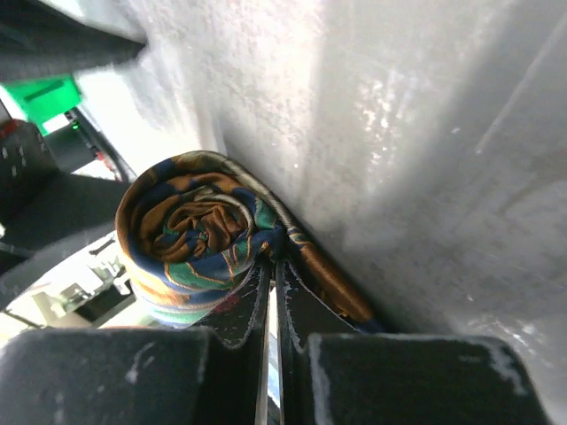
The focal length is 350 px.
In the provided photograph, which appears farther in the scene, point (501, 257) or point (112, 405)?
point (501, 257)

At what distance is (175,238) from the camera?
0.138 m

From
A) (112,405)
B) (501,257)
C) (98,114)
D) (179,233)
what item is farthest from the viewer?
(98,114)

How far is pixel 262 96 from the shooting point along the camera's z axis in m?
0.097

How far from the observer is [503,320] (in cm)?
7.3

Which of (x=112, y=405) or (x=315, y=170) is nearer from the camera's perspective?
(x=112, y=405)

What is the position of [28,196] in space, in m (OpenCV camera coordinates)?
(-0.144, -0.011, 0.194)

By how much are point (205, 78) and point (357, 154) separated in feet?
0.217

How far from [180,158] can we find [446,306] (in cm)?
10.9

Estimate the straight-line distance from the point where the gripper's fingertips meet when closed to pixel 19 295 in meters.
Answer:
0.141

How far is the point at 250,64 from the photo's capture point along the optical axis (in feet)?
0.302

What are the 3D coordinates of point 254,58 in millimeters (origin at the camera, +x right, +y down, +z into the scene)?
(-7, -40, 89)

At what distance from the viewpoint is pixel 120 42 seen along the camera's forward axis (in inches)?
5.33

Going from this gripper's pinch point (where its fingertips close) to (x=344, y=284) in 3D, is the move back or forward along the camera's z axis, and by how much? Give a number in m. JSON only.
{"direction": "back", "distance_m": 0.032}

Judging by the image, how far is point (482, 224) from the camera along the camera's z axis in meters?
0.063

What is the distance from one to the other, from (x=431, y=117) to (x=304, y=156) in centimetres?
4.4

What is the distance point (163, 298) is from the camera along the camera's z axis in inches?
5.40

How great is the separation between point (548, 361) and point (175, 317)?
12.2cm

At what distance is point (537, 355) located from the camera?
0.071 metres

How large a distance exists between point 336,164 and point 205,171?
0.073 metres

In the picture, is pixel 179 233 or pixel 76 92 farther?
pixel 76 92

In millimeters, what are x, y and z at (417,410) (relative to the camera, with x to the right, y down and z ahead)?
(12, 17, 30)

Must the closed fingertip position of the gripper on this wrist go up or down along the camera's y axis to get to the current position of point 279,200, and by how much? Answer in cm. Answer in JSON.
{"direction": "up", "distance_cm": 2.6}

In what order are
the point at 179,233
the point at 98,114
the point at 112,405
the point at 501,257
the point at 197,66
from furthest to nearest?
the point at 98,114
the point at 179,233
the point at 197,66
the point at 501,257
the point at 112,405

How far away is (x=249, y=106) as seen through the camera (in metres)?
0.106

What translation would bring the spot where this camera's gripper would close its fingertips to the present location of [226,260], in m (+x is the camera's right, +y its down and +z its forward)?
(-0.017, -0.004, -0.024)

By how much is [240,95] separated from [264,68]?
20mm
